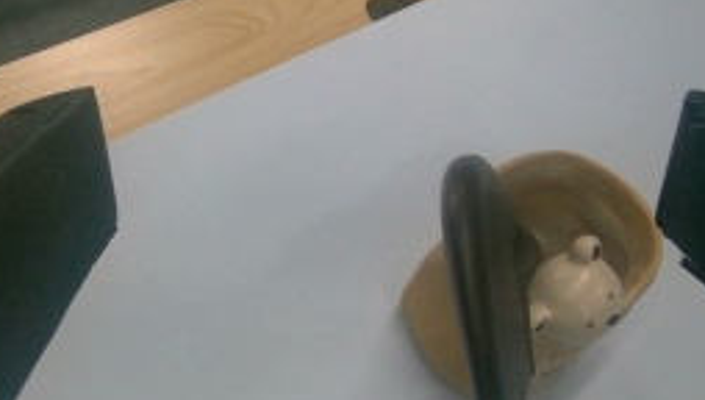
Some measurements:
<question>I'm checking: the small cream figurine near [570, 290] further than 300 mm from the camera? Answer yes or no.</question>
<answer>No</answer>
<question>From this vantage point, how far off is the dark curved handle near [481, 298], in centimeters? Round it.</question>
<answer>8 cm</answer>
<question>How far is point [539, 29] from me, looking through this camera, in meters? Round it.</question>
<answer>0.40 m</answer>
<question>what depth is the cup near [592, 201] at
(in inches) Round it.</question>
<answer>10 in</answer>
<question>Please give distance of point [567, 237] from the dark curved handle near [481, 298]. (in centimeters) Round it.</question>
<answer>19 cm</answer>
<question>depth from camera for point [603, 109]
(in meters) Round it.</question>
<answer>0.36 m</answer>
